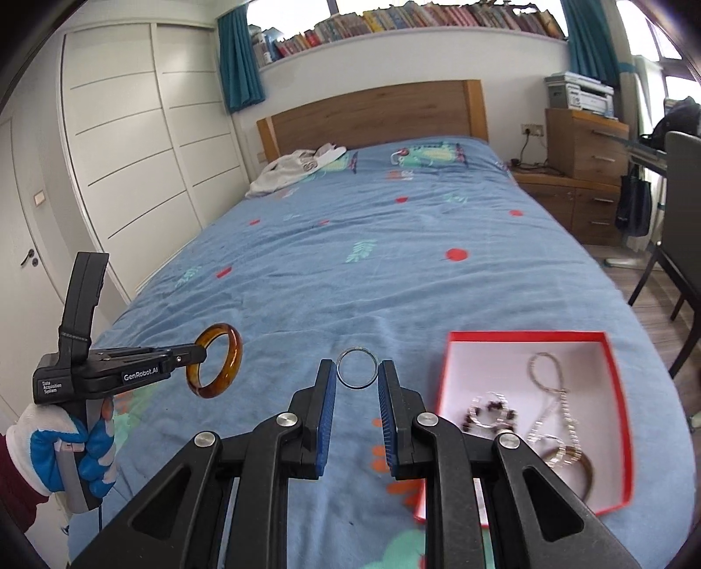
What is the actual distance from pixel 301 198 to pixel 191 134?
1.10 meters

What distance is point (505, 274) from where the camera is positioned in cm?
40.3

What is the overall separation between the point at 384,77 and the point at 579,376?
1835mm

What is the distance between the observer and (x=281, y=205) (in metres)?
1.06

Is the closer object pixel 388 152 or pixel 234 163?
pixel 388 152

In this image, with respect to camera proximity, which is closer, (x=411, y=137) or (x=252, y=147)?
(x=411, y=137)

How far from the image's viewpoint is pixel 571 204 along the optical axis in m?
1.14

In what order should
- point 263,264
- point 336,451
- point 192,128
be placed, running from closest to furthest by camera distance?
point 336,451 < point 263,264 < point 192,128

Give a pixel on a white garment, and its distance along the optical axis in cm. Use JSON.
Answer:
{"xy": [298, 168], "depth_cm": 135.1}

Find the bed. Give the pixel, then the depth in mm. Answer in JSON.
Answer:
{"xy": [394, 272], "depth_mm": 480}

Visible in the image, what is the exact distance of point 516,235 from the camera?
20.26 inches

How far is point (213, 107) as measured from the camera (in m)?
1.43

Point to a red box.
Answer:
[584, 394]

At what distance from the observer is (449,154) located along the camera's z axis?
1126 mm

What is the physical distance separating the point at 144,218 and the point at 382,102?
1554 millimetres

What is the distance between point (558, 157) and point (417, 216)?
1.39 m

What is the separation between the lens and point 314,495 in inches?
8.18

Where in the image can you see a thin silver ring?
(357, 350)

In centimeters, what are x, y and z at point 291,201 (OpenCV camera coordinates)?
(-27.3, -40.3, 105.3)

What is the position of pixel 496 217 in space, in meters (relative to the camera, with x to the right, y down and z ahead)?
(0.360, -0.210, 0.609)

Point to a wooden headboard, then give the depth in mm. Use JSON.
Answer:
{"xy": [372, 114], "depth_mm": 1436}

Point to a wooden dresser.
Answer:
[587, 149]

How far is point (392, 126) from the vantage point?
1.45 meters
